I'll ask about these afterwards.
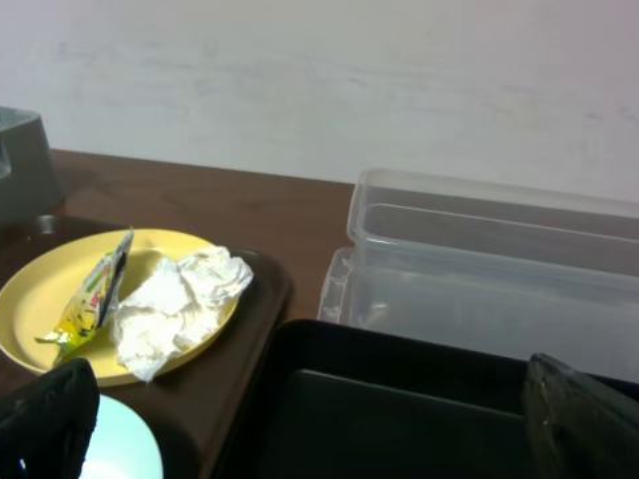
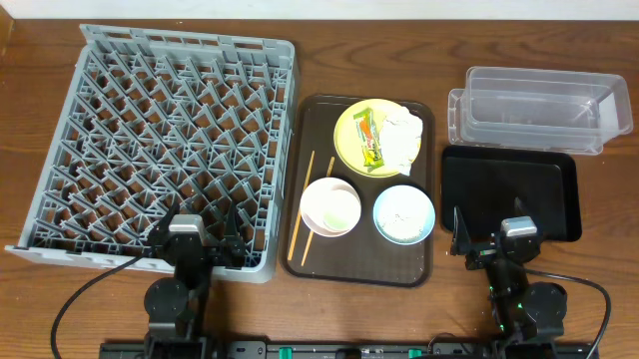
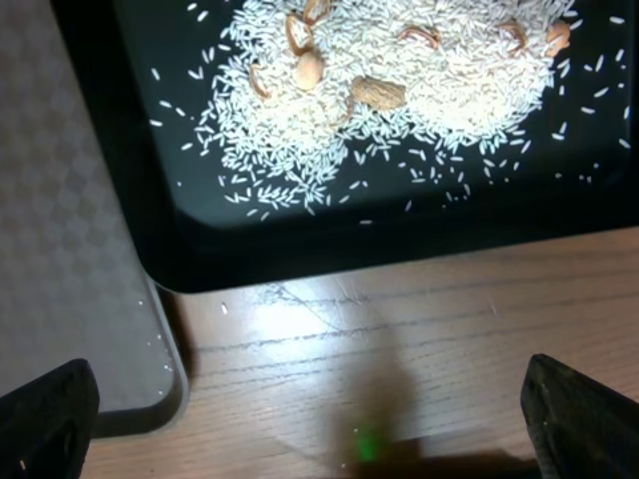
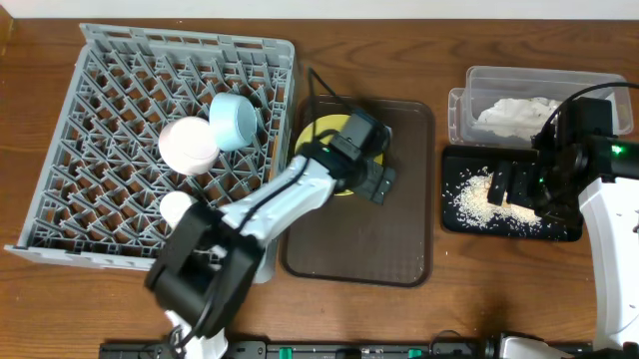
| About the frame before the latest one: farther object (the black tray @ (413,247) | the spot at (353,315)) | the spot at (353,315) |
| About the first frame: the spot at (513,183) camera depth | 60 centimeters |
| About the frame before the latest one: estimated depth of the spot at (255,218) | 25 centimeters |
